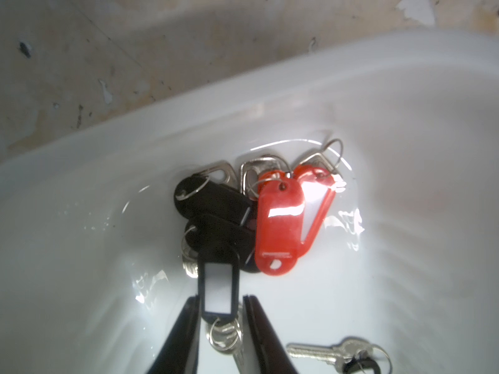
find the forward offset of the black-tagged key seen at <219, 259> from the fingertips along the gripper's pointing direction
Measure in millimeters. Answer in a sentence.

Projected onto the approach axis, the distance from the fingertips to the black-tagged key seen at <219, 259> comes to 9 mm.

